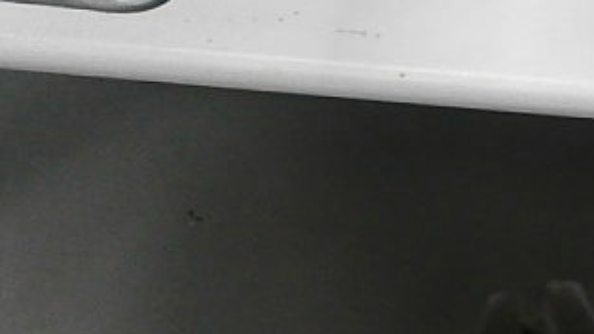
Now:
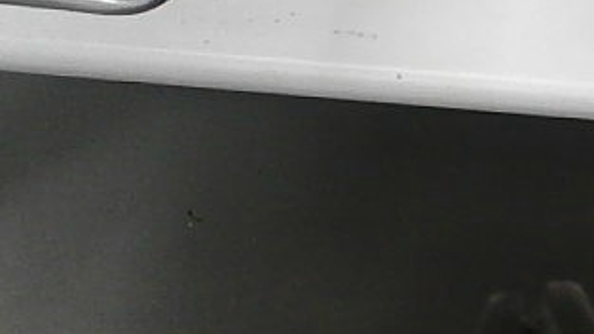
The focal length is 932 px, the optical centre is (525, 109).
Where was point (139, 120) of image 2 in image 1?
[140, 120]
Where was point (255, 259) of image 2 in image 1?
[256, 259]
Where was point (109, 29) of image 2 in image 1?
[112, 27]
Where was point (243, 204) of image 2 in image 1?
[244, 204]
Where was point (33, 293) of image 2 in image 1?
[34, 292]
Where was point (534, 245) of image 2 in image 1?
[534, 246]
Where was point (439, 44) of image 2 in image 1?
[442, 43]
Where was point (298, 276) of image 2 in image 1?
[299, 276]
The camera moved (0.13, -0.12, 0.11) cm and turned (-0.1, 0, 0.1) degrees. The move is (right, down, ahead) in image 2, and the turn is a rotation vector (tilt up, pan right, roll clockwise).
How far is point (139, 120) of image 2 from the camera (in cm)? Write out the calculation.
Match in image 1: (140, 120)
Lens distortion: small
Corrected for the turn = (140, 120) rotated by (0.1, 0, -0.1) degrees = (140, 119)
Shift in x = 140 - 139 = 1 px, too small to triangulate
Estimated depth ≈ 125.9 cm
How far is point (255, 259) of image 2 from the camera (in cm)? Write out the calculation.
Match in image 1: (256, 259)
Lens distortion: small
Corrected for the turn = (256, 259) rotated by (0.1, 0, -0.1) degrees = (256, 258)
Shift in x = 256 - 255 = 1 px, too small to triangulate
Estimated depth ≈ 117.4 cm
